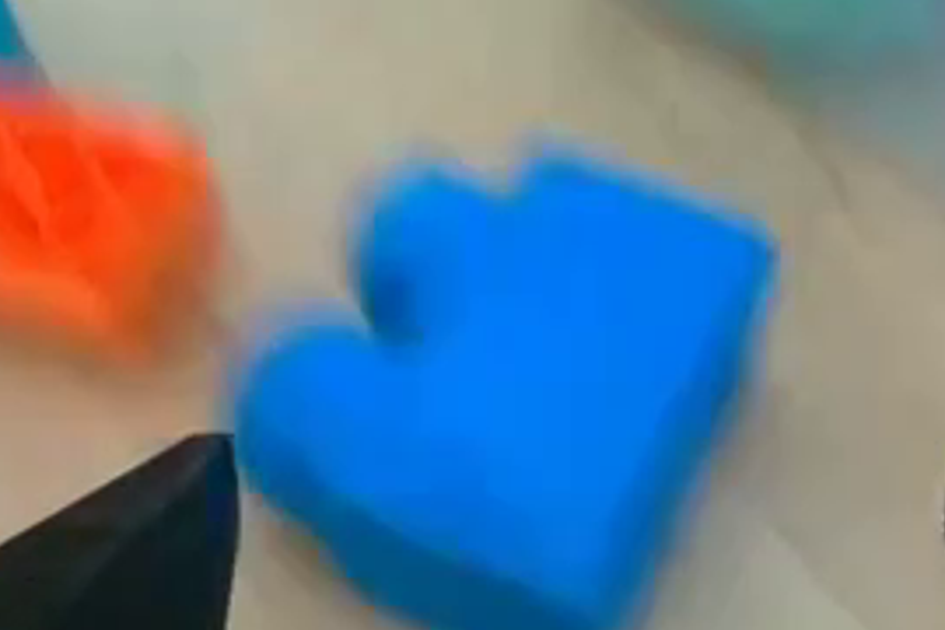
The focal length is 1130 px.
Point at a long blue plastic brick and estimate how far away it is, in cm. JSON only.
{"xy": [481, 435], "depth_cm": 14.1}
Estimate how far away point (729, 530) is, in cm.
16.3
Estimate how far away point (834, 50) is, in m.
0.20
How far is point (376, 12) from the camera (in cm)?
23.7
